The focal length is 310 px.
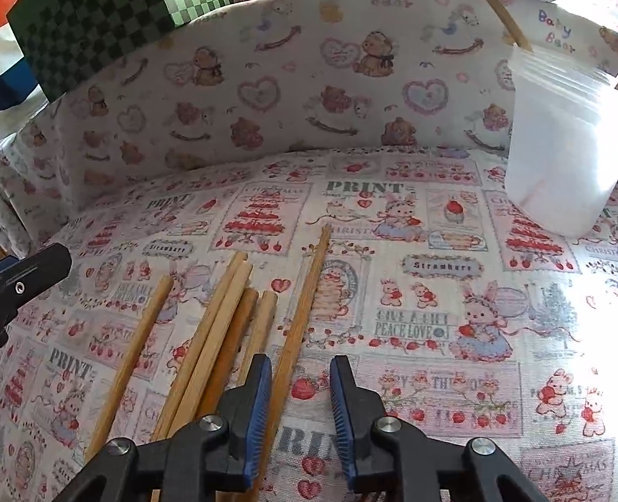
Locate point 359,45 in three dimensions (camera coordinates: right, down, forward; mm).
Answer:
(37, -149, 188)

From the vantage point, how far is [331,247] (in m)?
0.18

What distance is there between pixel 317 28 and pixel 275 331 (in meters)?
0.20

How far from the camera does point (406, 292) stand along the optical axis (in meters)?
0.15

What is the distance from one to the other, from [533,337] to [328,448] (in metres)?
0.10

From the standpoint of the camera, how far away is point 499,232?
16.2 centimetres

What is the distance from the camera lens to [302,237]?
0.18m

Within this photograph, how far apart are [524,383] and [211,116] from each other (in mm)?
289

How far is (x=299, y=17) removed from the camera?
0.18 metres

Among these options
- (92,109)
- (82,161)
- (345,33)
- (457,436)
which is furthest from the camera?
(82,161)

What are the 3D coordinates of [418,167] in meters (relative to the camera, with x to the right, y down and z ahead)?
(0.082, -0.063, 0.218)

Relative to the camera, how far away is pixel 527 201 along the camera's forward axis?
16.2 centimetres

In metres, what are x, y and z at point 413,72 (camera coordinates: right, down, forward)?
(0.077, -0.135, 0.197)

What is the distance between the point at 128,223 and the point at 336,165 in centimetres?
19.7

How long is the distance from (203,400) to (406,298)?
0.10 meters

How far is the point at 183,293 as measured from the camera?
0.565 feet

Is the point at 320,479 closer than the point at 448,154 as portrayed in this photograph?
Yes

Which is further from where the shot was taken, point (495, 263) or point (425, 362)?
point (495, 263)

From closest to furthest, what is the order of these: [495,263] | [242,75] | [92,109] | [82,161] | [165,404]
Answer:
[165,404] < [495,263] < [242,75] < [92,109] < [82,161]

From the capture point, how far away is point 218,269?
17.8 cm

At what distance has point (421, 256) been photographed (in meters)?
0.16

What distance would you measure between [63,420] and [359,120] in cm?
30.3

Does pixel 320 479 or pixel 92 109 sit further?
pixel 92 109
